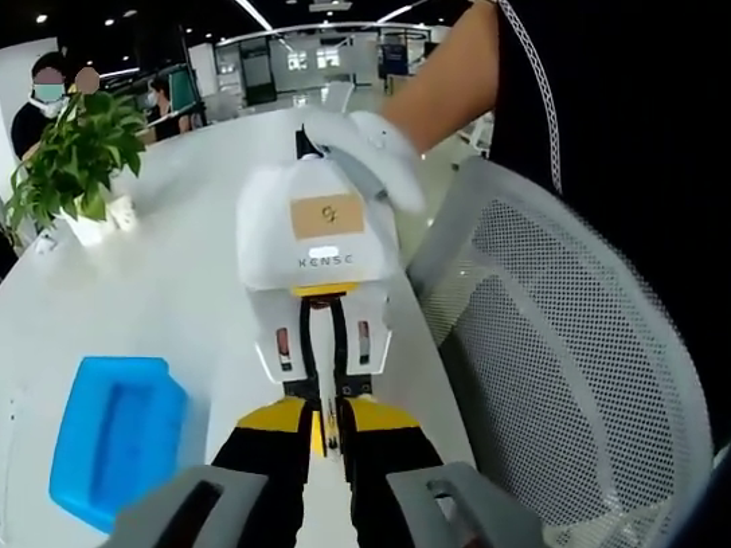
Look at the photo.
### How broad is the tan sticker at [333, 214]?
~0.016 m

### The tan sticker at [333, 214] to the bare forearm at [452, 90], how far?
~0.206 m

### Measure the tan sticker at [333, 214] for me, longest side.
~0.029 m

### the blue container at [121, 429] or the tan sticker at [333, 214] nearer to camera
the tan sticker

